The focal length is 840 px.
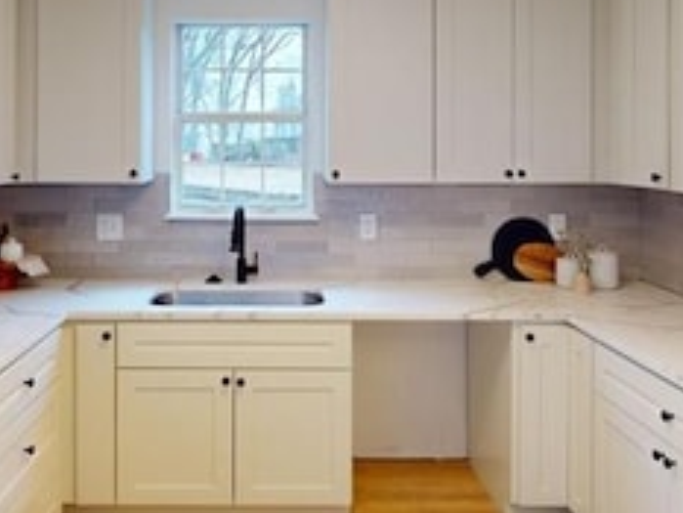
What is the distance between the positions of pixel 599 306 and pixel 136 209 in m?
2.02

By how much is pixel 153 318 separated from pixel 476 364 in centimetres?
148

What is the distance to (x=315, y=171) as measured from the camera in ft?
12.8

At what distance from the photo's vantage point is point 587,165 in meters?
3.60

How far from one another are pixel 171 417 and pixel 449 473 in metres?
1.34

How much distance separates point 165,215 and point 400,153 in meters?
1.11

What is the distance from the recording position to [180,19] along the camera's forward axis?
12.4 ft

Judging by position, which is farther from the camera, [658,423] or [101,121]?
[101,121]

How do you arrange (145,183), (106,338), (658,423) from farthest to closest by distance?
1. (145,183)
2. (106,338)
3. (658,423)

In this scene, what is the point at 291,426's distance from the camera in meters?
3.08

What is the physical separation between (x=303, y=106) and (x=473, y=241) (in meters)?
1.00

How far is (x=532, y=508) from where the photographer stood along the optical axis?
10.5ft

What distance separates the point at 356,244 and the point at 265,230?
16.6 inches

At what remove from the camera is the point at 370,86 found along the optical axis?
3.50 meters

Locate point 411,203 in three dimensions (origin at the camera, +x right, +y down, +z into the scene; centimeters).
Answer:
(31, -24, 386)

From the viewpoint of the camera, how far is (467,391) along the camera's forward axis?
12.8 ft

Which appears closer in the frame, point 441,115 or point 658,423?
point 658,423

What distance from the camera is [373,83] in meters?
3.50

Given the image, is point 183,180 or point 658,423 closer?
point 658,423

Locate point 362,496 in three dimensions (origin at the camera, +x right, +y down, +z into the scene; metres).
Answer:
(0.07, 0.98, 3.45)

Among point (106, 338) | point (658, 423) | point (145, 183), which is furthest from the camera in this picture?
point (145, 183)

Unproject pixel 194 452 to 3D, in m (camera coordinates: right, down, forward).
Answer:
(-0.55, 0.72, 3.06)

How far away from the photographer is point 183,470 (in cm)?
307
